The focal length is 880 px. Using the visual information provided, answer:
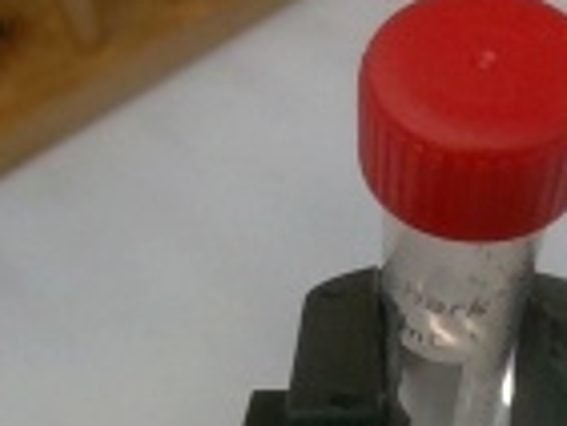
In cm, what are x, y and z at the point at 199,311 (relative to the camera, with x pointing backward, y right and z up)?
(-21.6, -2.0, -2.4)

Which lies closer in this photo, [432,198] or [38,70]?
[432,198]

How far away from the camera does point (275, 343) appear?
8.16 inches

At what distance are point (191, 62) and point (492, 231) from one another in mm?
220

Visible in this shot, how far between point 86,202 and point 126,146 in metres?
0.022

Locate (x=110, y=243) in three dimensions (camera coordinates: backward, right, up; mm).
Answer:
(-233, -44, -8)

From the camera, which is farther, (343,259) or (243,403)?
(343,259)

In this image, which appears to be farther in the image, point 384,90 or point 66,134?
point 66,134

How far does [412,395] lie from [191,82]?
7.52 inches

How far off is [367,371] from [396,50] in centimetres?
3.2

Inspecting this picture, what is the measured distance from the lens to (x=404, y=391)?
0.090 metres

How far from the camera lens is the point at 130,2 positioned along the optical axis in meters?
0.268

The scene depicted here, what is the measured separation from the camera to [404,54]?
61mm

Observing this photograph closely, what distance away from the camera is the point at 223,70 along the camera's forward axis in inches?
10.59

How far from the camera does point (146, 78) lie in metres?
0.263

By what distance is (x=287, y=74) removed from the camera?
264 millimetres

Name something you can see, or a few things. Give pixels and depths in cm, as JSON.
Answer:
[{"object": "red-capped test tube", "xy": [480, 223], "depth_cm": 6.0}]

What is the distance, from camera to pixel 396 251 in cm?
7.3
